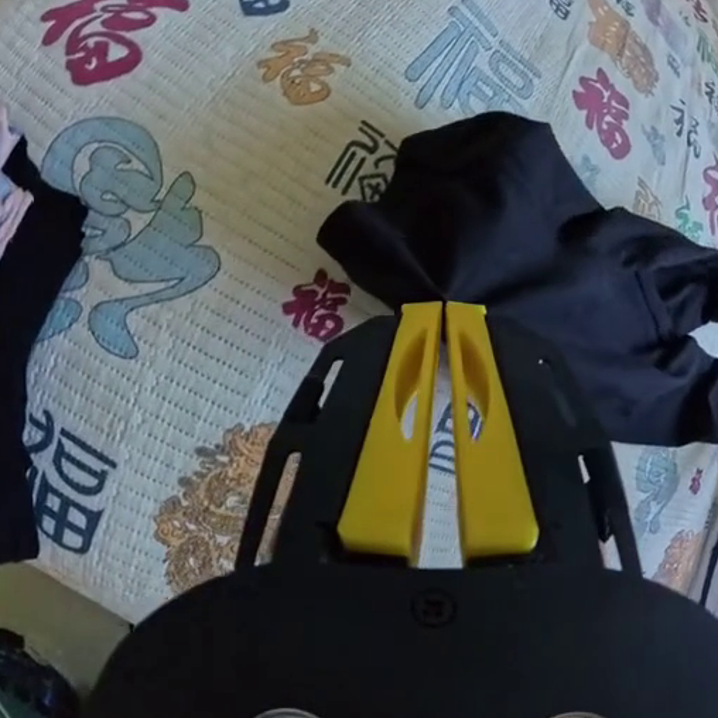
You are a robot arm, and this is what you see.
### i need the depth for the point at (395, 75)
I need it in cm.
26.9 cm

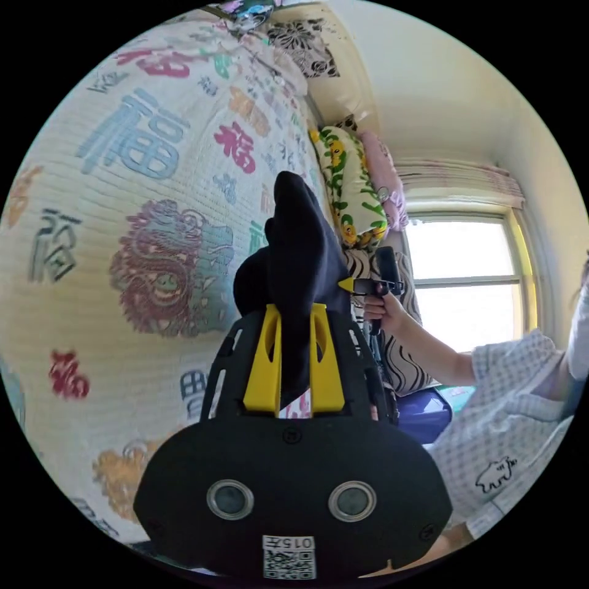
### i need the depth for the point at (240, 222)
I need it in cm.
26.5 cm

